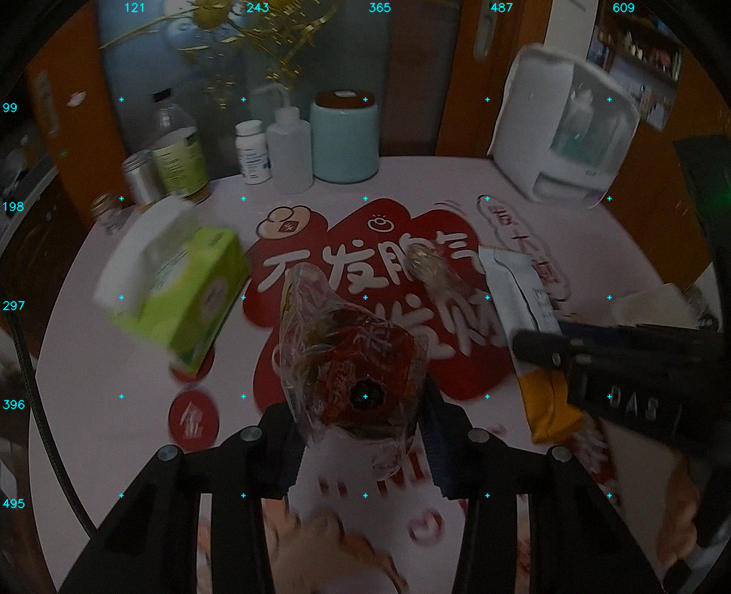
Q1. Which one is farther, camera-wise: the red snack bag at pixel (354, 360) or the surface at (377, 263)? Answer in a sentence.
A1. Comparing how far the red snack bag at pixel (354, 360) and the surface at (377, 263) are from the camera, the farther is the surface at (377, 263).

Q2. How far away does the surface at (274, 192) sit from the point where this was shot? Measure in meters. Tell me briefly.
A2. The depth at the surface at (274, 192) is 0.402 metres.

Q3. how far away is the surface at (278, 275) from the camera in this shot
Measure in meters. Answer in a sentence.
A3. The picture puts the surface at (278, 275) at a depth of 0.308 metres.

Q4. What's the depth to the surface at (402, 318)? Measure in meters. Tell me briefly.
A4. The depth of the surface at (402, 318) is 0.284 metres.

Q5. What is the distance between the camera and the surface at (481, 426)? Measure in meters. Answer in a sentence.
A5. The camera sees the surface at (481, 426) at a depth of 0.223 metres.

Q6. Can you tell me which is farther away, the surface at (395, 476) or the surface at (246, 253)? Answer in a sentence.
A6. Depth comparison of the surface at (395, 476) and the surface at (246, 253): the farther is the surface at (246, 253).

